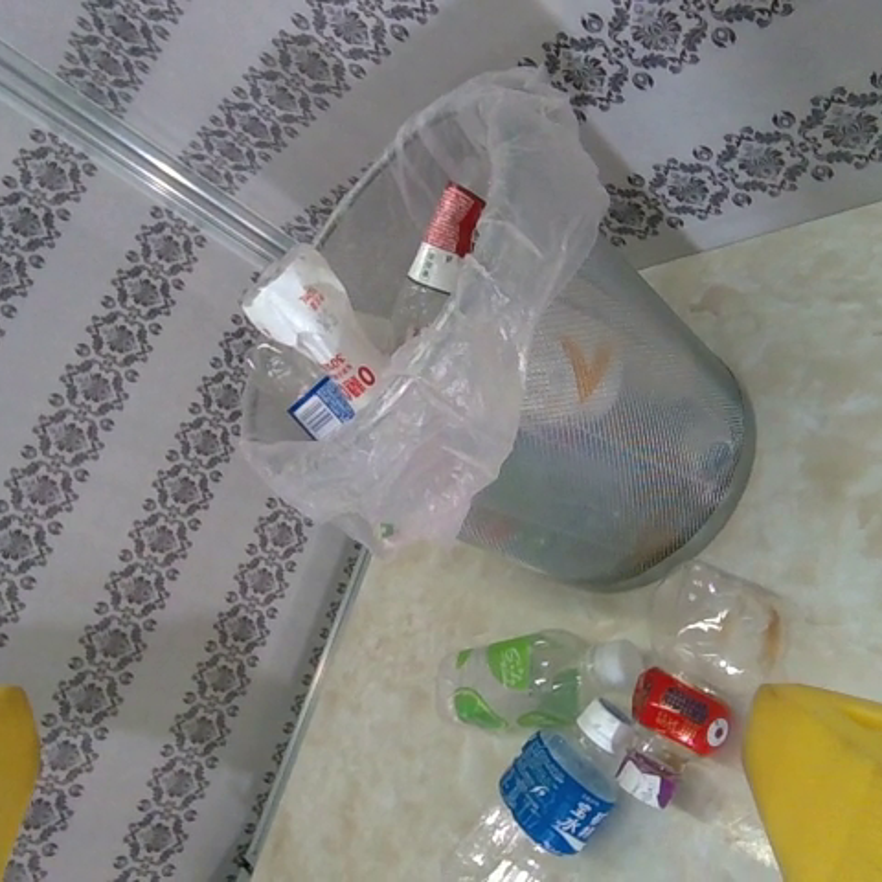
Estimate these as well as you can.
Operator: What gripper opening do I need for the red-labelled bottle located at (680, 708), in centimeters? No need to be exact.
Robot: 4 centimeters.
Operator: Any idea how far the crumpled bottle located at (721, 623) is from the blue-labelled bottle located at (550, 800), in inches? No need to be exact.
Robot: 6 inches.
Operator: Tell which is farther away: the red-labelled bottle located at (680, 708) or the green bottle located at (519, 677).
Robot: The green bottle.
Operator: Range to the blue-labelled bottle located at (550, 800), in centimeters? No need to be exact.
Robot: 44 centimeters.
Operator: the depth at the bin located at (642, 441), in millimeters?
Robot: 441 millimeters.
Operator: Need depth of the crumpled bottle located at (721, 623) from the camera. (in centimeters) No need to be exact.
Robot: 47 centimeters.
